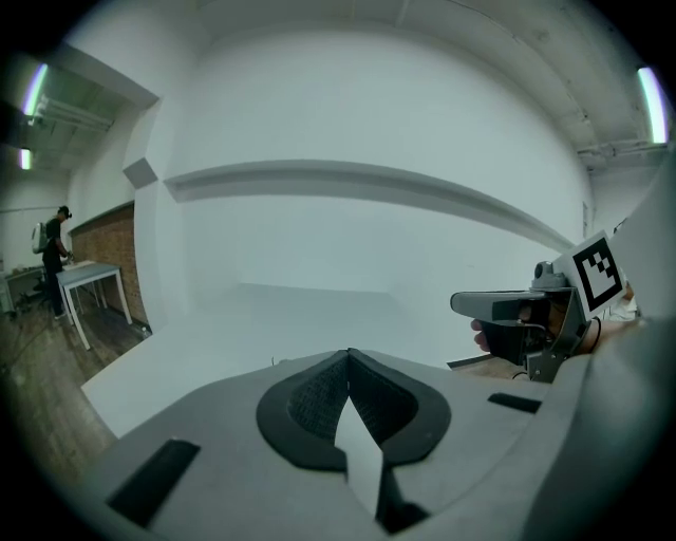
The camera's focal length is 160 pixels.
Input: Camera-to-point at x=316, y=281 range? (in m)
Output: 1.005 meters
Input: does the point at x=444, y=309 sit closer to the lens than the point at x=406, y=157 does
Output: Nope
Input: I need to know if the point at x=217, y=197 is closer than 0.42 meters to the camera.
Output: Nope
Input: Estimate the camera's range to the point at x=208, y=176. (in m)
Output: 0.799 meters
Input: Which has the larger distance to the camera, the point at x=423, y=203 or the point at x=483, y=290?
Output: The point at x=483, y=290
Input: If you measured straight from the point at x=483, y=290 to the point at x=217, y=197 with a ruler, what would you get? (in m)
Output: 2.109 meters
